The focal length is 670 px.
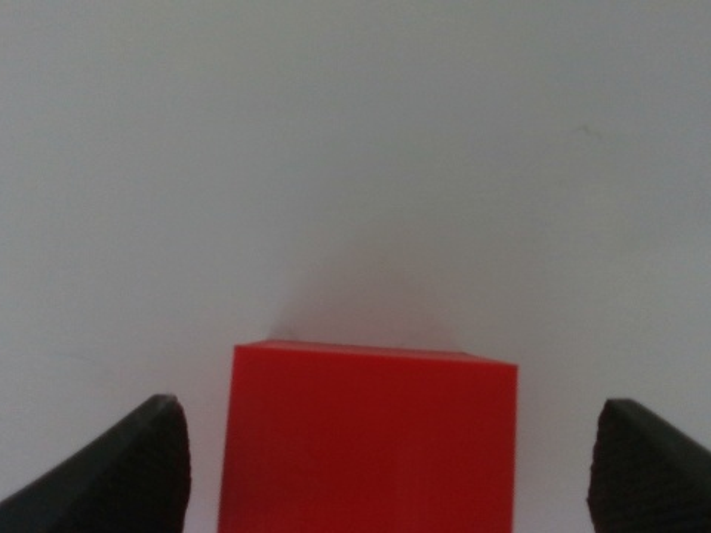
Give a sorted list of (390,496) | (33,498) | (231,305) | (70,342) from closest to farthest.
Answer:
(33,498) → (390,496) → (70,342) → (231,305)

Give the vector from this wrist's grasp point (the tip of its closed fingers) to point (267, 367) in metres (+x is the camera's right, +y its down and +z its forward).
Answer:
(-0.022, -0.014, -0.003)

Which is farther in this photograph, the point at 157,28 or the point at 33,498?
the point at 157,28

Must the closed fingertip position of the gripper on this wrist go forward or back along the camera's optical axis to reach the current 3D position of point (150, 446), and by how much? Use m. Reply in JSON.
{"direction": "back", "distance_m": 0.019}

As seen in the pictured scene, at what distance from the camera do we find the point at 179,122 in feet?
0.569

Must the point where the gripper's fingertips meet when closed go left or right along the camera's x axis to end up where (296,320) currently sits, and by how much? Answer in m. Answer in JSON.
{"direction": "left", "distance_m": 0.023}

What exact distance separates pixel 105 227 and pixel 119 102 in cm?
3.2

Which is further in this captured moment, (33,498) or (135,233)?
(135,233)

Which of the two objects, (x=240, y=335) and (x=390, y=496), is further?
(x=240, y=335)

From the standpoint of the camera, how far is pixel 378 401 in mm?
116

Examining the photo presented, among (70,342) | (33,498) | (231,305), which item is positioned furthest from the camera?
(231,305)

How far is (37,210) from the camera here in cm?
17.0

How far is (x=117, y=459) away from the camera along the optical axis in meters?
0.091

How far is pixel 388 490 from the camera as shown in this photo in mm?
115

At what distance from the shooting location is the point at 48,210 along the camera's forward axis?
0.558 feet

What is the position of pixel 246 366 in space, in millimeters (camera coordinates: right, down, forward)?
(-19, 17, 115)

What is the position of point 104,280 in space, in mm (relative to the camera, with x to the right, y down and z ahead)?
(-63, 4, 168)

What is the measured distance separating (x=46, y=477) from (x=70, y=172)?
0.103m

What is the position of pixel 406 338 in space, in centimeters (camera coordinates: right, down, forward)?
(1.4, 1.9, 18.1)

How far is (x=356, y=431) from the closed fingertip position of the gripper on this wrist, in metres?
0.008

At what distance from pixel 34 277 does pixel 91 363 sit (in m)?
0.026

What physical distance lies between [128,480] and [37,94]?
0.120m

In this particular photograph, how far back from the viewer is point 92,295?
0.167m

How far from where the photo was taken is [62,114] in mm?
172

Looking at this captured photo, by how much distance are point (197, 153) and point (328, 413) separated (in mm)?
90

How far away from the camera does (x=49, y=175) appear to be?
0.171 m
